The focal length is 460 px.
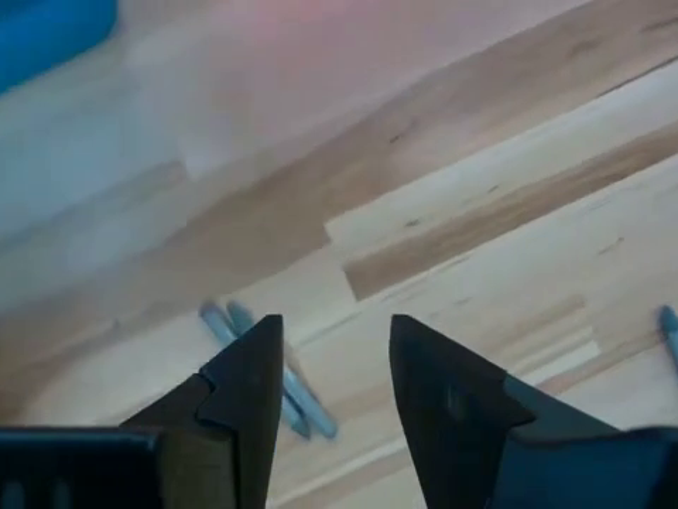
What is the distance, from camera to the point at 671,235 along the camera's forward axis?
258 mm

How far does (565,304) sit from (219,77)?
8.30 inches

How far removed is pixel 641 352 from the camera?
268 mm

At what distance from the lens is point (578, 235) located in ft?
0.81

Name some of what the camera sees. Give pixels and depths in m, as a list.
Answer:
- wooden worktop (485, 212): 0.236 m

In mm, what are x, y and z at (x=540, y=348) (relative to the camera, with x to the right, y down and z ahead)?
(108, 51, 256)

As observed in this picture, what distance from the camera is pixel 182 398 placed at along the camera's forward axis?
0.06 metres

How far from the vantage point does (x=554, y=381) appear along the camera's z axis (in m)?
0.26

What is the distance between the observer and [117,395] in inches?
8.59

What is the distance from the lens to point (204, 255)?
214 millimetres

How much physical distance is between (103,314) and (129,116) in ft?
0.31

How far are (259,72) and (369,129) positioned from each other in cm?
5.7

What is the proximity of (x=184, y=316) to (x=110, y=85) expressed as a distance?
11.0 cm

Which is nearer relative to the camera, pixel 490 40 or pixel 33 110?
pixel 33 110

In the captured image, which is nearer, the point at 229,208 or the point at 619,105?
the point at 229,208

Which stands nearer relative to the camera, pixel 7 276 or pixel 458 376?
pixel 458 376

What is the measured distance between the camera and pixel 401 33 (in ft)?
0.70

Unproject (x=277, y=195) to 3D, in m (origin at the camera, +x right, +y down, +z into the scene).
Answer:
(-0.030, -0.028, 0.215)
